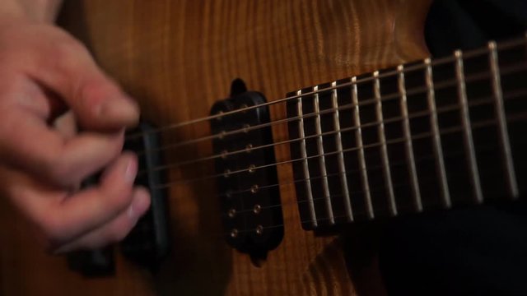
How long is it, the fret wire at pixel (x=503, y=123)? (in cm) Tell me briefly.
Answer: The length of the fret wire at pixel (x=503, y=123) is about 5.8 centimetres.
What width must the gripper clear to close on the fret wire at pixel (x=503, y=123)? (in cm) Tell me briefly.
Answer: The fret wire at pixel (x=503, y=123) has a width of 0.3 centimetres.
